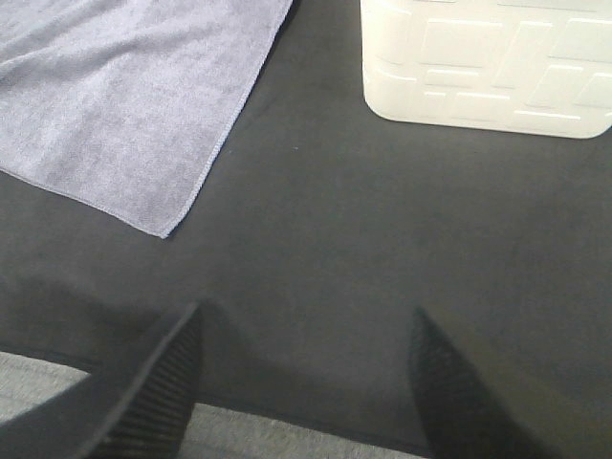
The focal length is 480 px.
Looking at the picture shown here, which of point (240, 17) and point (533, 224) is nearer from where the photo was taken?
point (533, 224)

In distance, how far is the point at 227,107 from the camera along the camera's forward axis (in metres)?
0.465

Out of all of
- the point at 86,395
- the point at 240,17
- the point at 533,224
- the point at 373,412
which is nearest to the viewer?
the point at 86,395

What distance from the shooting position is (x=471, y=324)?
14.36 inches

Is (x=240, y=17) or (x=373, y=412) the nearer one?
(x=373, y=412)

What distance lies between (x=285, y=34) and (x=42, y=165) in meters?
0.271

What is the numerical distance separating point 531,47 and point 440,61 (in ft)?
0.202

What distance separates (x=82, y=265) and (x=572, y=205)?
41.2cm

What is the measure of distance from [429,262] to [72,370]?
0.287 m

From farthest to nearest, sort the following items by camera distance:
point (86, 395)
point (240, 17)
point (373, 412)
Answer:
point (240, 17), point (373, 412), point (86, 395)

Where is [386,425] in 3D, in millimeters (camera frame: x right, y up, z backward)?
(56, -149, -337)

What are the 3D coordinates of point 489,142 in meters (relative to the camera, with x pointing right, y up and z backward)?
(0.166, 0.063, -0.436)

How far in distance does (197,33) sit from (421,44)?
0.859 ft

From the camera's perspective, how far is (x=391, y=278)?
0.384 meters

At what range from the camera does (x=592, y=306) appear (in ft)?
1.207

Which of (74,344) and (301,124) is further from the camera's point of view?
(301,124)

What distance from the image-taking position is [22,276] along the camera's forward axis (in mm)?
396

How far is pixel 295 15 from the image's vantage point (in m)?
0.519

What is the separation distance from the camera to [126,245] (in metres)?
0.405

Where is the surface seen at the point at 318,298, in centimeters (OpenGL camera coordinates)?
(1.0, -6.9, -37.8)

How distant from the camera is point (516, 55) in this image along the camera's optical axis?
0.346 m

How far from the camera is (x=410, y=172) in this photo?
0.426 metres

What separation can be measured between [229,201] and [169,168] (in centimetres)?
6.7
